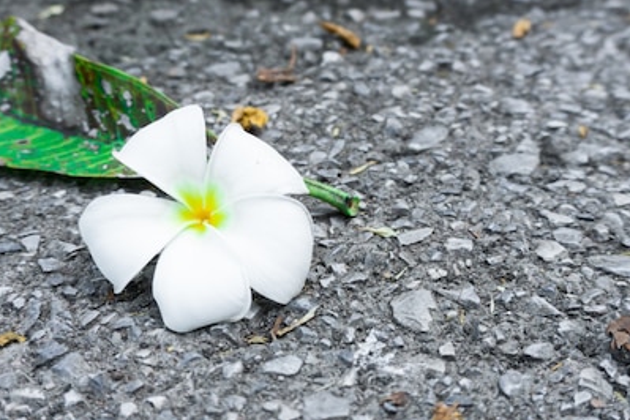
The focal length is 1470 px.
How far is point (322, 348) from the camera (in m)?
0.43
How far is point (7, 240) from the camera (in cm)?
47.5
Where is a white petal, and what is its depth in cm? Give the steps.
Location: (272, 243)
Endpoints: (253, 198), (291, 299)
Span in the image = √((291 − 253)² + (299 − 198)²) = 108 px
Physical span ≈ 3.1 cm
Distance = focal length × physical span / span in the image = 1470 × 3.1 / 108 = 42.2 cm
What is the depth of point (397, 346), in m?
0.43
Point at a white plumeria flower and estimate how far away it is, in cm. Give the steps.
Location: (204, 223)
Endpoints: (95, 199), (311, 256)
Span in the image = √((311 − 95)² + (256 − 199)²) = 223 px
Physical span ≈ 6.5 cm
Distance = focal length × physical span / span in the image = 1470 × 6.5 / 223 = 42.8 cm
